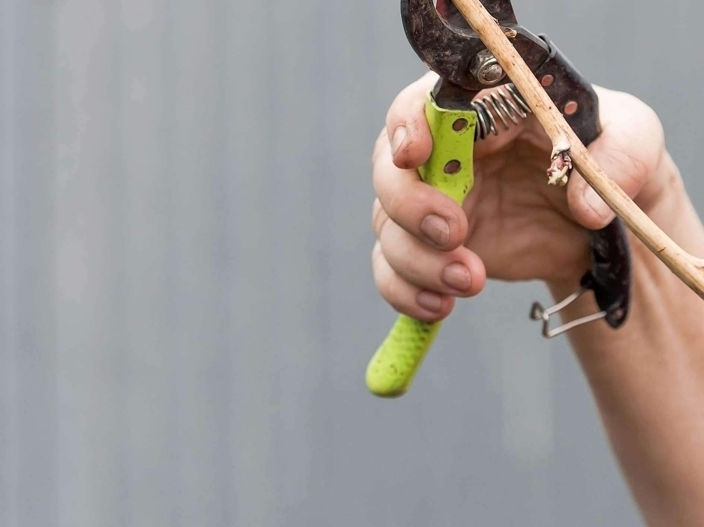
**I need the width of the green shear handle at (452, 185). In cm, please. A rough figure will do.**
About 2 cm, judging by the image.

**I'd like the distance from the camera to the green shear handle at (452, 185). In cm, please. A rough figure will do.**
70 cm from the camera.

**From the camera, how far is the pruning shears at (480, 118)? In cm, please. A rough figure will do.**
I'd say 67 cm.

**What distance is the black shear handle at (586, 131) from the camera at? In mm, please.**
I'd estimate 703 mm.

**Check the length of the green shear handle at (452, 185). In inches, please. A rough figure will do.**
Probably 5 in.

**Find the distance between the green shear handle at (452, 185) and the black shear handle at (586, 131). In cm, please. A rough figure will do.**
approx 6 cm

